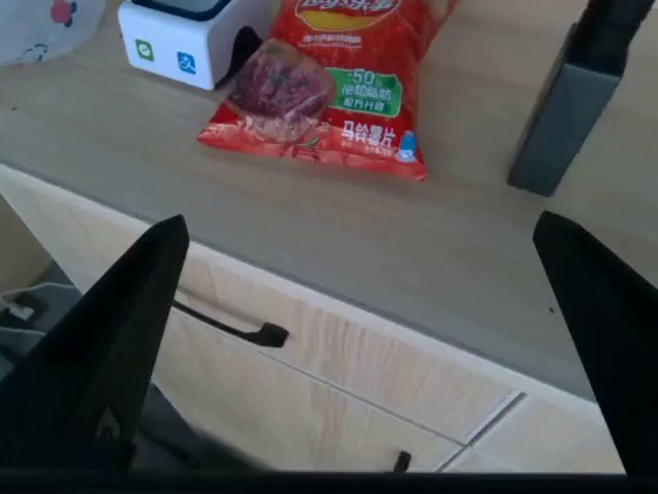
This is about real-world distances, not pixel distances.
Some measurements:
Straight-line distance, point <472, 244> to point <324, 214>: 10.9 centimetres.
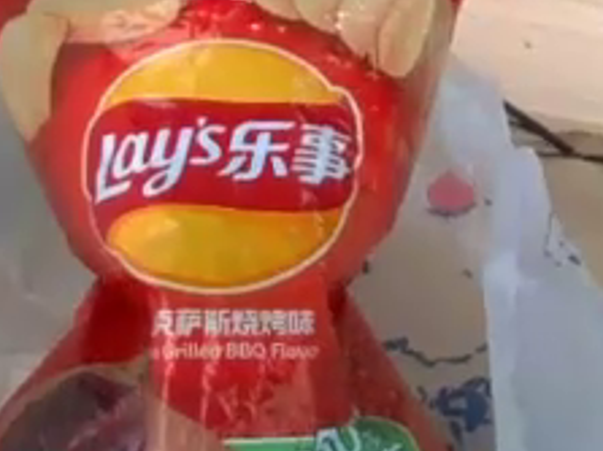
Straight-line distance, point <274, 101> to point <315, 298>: 5.2 centimetres.
